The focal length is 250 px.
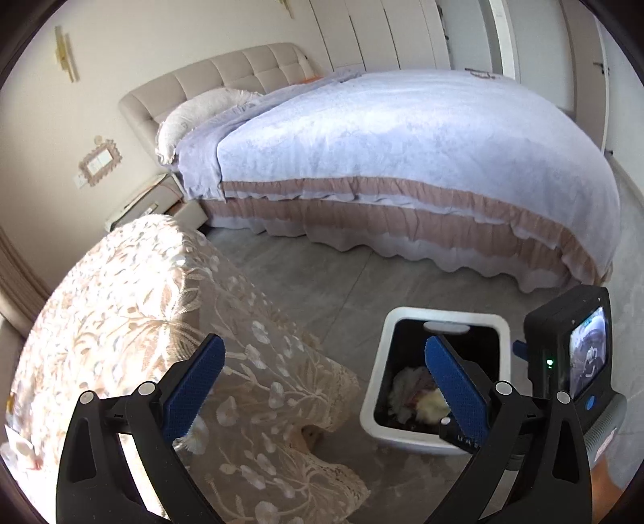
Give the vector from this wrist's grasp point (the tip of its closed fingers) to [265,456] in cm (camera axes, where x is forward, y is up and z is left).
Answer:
(3.9, -13.0, 5.1)

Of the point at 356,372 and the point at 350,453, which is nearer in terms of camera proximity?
the point at 350,453

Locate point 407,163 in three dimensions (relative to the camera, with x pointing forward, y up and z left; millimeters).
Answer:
(528, 254, -202)

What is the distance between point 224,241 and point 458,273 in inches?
43.65

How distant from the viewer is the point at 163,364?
11.7cm

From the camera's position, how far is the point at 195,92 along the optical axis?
1.204 metres

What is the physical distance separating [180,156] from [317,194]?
803 mm

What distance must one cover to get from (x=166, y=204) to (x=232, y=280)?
3.609ft

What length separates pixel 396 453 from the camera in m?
0.436

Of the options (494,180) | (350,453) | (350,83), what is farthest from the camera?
(350,83)

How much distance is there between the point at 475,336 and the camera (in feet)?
1.159

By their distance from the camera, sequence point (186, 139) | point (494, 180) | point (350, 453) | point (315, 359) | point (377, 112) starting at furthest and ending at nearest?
point (186, 139)
point (377, 112)
point (350, 453)
point (494, 180)
point (315, 359)

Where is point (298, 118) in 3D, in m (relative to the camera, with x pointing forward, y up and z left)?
(0.671, 0.475, 0.077)

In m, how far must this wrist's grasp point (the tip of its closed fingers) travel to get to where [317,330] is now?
0.628

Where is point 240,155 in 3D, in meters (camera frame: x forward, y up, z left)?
(0.815, 0.424, 0.306)

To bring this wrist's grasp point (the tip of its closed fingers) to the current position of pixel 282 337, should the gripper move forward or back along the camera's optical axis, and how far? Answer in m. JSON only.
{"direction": "forward", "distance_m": 0.118}

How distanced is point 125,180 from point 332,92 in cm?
132.3

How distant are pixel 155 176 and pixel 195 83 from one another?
0.737 metres

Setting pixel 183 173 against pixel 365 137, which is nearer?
pixel 365 137

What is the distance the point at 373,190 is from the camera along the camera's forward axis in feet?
2.098

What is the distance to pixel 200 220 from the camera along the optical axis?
121.9 cm

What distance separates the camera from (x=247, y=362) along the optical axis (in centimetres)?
17.0

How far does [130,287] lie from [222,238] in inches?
45.75

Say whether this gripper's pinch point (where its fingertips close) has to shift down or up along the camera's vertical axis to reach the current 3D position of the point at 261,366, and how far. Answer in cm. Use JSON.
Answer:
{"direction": "down", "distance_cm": 4.3}

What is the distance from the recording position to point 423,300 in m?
0.700

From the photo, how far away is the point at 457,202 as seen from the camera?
516 millimetres

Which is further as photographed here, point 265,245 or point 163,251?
point 265,245
